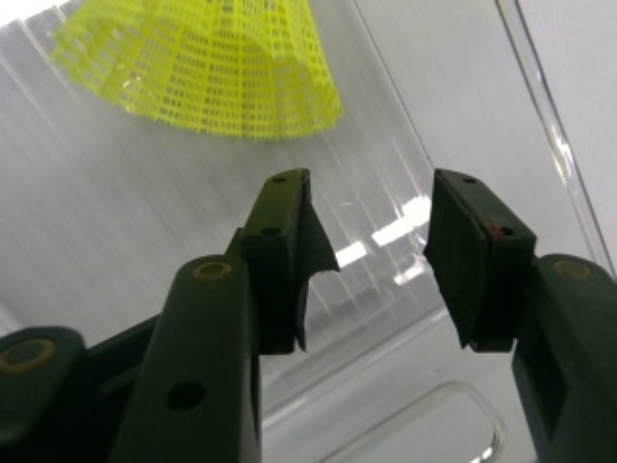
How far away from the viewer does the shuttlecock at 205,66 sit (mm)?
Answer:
Around 129 millimetres.
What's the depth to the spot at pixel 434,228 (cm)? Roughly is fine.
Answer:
It's 11 centimetres away.
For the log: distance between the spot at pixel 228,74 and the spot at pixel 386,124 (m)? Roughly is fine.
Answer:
0.06 metres
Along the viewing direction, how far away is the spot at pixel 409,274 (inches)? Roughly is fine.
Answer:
It's 6 inches away.
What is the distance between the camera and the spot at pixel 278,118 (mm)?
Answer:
About 135 millimetres.
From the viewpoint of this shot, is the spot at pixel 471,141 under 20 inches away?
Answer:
yep
